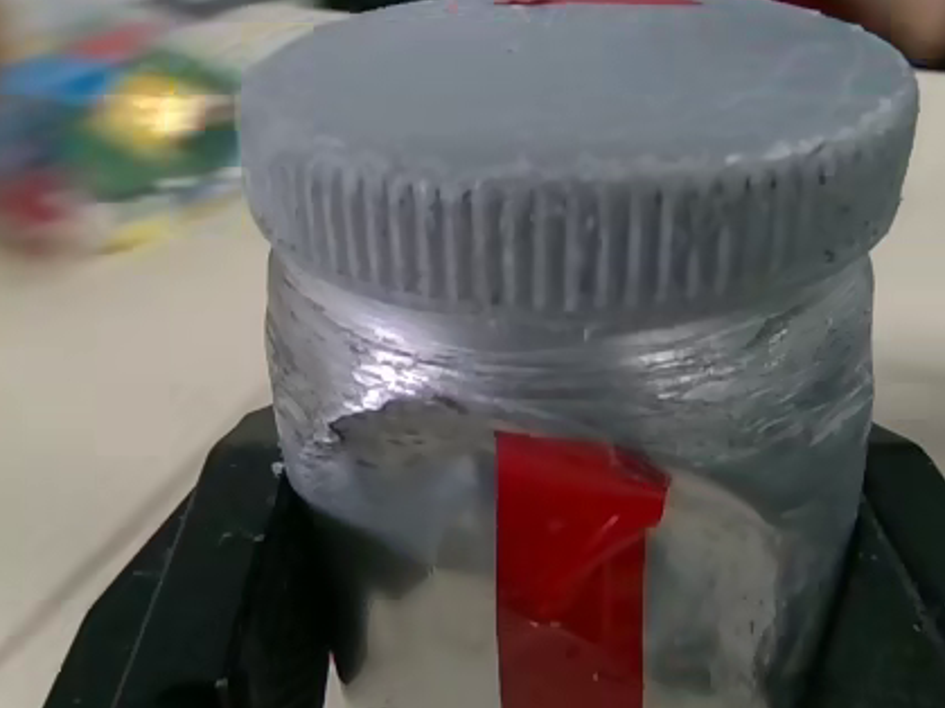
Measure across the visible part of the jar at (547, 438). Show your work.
Actual size ≈ 4.4 cm
Edge pixels: (280, 438), (864, 438)
Size in pixels = 864 − 280 = 584 px
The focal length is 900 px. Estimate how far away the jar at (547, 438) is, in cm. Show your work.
Depth = focal length × actual size ÷ size in pixels = 900 × 4.4 ÷ 584 = 6.8 cm
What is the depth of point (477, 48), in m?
0.069
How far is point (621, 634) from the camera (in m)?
0.064
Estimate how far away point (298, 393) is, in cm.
6.6
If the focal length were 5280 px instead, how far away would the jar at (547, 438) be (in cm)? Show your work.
Depth = focal length × actual size ÷ size in pixels = 5280 × 4.4 ÷ 584 = 39.8 cm
